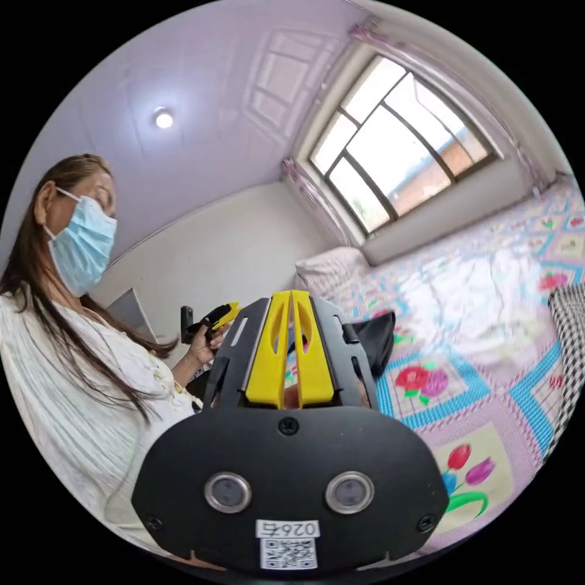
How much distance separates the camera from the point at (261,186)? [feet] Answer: 8.6 ft from the camera.
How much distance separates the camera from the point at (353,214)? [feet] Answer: 7.8 ft from the camera.
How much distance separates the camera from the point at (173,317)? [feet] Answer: 6.8 ft from the camera.
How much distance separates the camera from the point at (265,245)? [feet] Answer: 8.3 ft from the camera.
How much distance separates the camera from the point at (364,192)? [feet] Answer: 6.8 ft from the camera.
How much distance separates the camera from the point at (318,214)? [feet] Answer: 8.2 ft from the camera.
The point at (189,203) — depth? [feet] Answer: 7.0 ft or so.
